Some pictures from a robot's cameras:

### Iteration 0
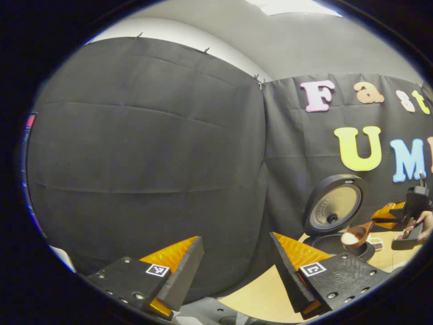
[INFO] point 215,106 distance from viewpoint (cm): 86.4

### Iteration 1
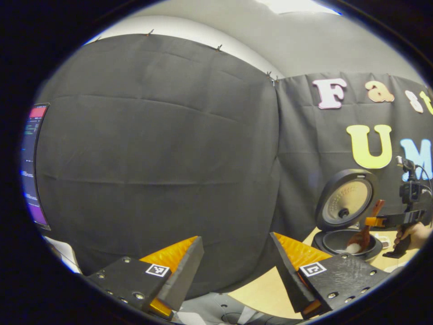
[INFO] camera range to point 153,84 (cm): 59.6
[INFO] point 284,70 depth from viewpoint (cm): 244.0
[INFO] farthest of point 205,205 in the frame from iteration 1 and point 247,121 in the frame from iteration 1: point 247,121 in the frame from iteration 1
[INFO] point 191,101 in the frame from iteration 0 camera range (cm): 76.0

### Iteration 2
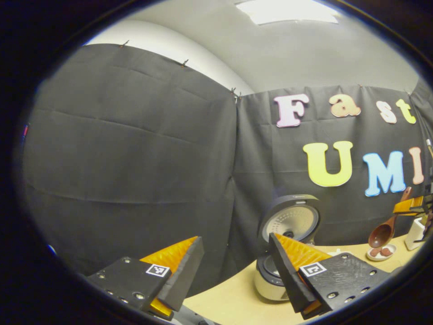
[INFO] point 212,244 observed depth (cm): 87.8
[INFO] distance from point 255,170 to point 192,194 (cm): 49.6
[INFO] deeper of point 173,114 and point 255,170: point 255,170
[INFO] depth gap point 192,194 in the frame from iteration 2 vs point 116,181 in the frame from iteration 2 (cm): 29.5
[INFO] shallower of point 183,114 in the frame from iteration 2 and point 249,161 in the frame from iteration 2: point 183,114 in the frame from iteration 2
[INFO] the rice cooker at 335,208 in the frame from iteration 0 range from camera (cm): 35.8
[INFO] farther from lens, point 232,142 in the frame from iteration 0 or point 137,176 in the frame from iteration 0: point 232,142 in the frame from iteration 0
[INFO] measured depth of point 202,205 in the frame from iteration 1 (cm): 71.6
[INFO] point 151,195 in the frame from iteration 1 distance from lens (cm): 59.1
